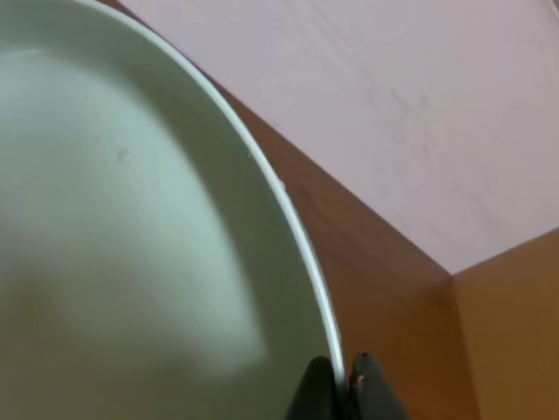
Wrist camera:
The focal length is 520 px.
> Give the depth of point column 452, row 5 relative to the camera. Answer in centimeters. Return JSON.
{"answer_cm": 58}
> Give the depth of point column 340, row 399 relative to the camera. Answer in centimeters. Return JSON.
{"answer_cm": 8}
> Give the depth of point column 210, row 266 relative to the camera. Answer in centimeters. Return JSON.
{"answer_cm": 13}
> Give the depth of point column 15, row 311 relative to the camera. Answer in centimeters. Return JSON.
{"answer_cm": 15}
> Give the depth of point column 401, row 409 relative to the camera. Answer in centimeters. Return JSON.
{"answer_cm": 7}
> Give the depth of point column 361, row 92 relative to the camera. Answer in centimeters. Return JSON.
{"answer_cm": 67}
